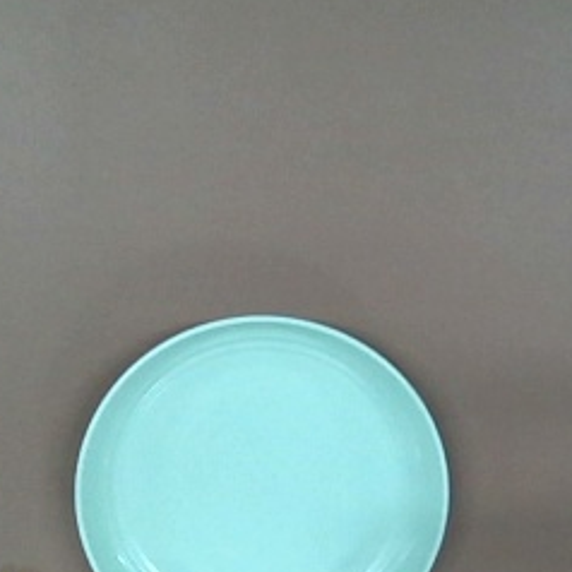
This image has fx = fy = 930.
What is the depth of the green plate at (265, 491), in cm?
49.4
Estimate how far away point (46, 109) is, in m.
0.466
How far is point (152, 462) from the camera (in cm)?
50.9
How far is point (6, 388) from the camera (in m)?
0.499
